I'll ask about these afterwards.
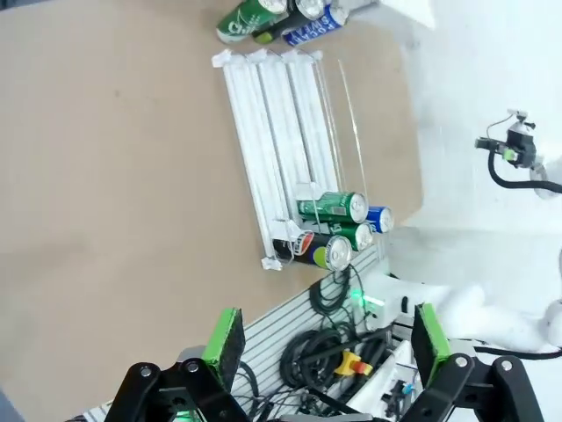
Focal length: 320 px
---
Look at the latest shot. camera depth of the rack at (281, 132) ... 566 mm
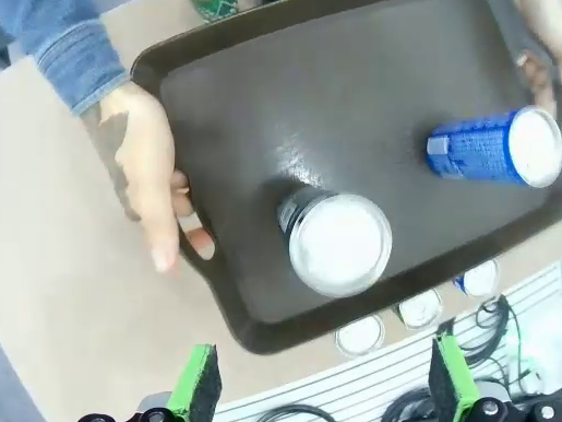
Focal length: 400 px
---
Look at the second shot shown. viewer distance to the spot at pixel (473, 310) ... 721 mm
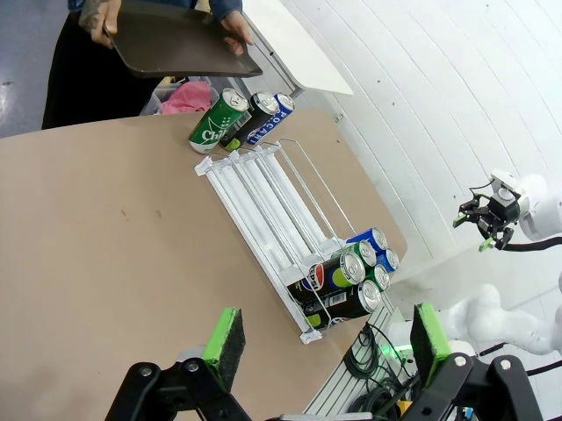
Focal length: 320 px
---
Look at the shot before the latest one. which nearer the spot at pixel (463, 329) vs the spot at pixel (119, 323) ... the spot at pixel (119, 323)
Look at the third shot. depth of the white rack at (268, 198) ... 647 mm
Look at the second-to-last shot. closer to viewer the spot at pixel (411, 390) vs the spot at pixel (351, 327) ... the spot at pixel (351, 327)
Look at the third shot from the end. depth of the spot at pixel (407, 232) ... 2000 mm
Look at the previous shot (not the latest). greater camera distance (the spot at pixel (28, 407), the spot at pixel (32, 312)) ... the spot at pixel (28, 407)
